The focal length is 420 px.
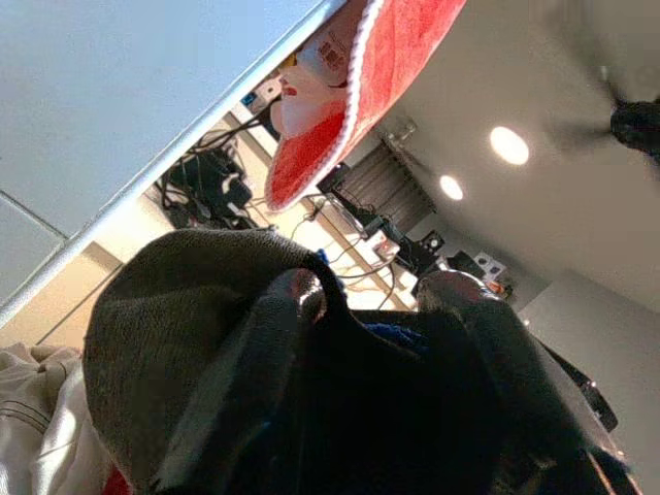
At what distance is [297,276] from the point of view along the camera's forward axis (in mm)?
99

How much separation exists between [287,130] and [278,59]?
0.124 meters

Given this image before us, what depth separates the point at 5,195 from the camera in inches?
10.67

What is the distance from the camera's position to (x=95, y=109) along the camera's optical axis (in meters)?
0.273

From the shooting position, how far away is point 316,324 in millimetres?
100

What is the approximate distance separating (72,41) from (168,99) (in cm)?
6.2

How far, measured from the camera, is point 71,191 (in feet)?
0.943

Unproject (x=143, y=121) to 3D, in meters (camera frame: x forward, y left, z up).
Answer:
(0.289, 0.133, 0.088)

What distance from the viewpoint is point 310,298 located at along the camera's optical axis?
0.093m

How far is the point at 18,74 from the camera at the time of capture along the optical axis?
9.60 inches

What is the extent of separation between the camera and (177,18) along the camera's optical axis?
27.2cm

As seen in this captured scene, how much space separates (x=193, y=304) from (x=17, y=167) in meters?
0.247

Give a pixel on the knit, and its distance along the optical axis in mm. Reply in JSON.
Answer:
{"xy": [197, 299], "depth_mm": 101}

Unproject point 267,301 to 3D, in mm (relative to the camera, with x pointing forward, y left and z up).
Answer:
(84, 13, -11)

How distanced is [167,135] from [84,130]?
0.171ft

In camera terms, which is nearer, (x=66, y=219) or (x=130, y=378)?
(x=130, y=378)

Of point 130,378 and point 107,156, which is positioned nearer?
point 130,378

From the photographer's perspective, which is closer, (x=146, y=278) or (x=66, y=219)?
(x=146, y=278)
